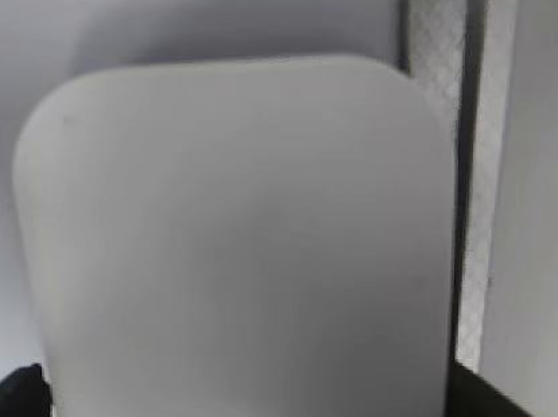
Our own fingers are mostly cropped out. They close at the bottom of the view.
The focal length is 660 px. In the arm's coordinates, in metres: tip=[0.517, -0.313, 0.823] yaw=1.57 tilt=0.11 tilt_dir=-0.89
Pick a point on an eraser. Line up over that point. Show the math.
Eraser: at (236, 318)
Spot straight below the gripper: (232, 405)
Error right in the picture ≈ 0.001 m
Error up in the picture ≈ 0.028 m
Picture right, in the arm's axes = (cos(yaw), sin(yaw)) = (cos(1.57), sin(1.57)) = (0.001, 1.000)
Picture up, in the arm's axes = (-sin(yaw), cos(yaw)) = (-1.000, 0.001)
Move = error right × picture right + error up × picture up = 0.001 × (0.001, 1.000) + 0.028 × (-1.000, 0.001) = (-0.028, 0.001) m
Goal = tip + move = (0.517, -0.313) + (-0.028, 0.001) = (0.489, -0.312) m
Length of the move = √((-0.028)² + 0.001²) = 0.028 m
Already lined up (within 0.02 m)? 0.028 ≥ 0.02, so no
